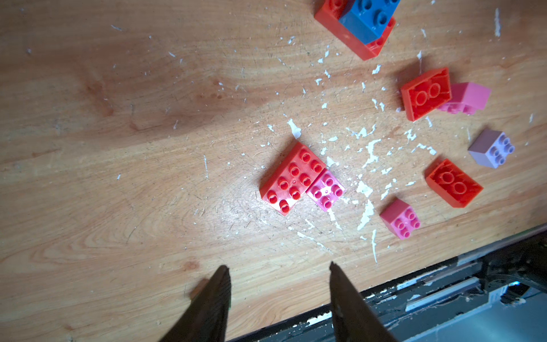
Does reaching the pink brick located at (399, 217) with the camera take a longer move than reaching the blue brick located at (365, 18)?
Yes
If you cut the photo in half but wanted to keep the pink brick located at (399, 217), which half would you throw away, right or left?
Left
